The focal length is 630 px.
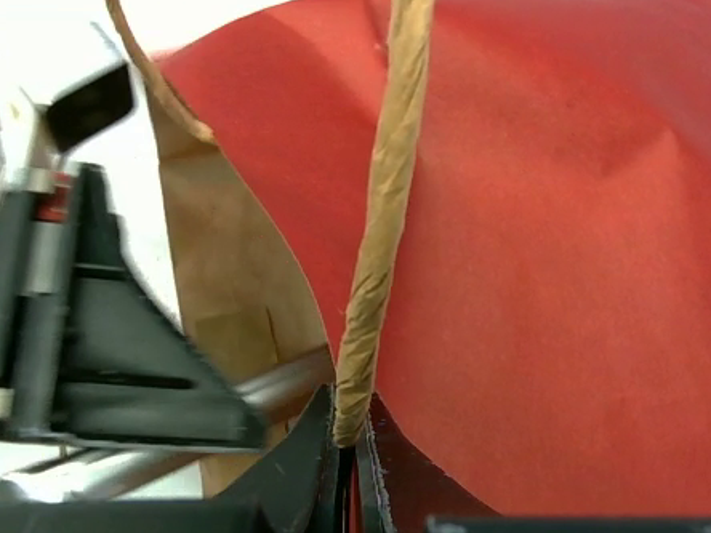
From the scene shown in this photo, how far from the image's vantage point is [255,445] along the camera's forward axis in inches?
9.13

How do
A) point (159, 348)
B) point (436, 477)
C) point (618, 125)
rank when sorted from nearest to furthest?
point (436, 477) < point (159, 348) < point (618, 125)

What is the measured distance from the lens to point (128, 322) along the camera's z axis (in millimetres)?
226

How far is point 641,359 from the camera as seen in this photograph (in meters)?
0.277

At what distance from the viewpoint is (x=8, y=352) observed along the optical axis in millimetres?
201

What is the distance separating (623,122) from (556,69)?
0.142 feet

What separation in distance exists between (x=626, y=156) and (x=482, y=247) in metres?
0.100

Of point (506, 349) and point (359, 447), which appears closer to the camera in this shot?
point (359, 447)

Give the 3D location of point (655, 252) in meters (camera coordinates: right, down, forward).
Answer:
(0.143, -0.007, 0.300)

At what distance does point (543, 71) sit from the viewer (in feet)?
1.034

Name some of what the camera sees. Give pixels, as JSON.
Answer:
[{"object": "string handle", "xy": [388, 191]}]

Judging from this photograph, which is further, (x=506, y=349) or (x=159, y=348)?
(x=506, y=349)

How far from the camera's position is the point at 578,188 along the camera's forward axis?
30.3cm

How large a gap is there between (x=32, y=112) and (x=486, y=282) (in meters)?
0.190

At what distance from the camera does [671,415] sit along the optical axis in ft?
0.889

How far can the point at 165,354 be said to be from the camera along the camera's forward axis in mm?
228

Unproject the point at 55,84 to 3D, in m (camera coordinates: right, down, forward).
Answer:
(-0.115, -0.070, 0.242)

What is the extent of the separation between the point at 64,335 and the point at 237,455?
0.080 meters
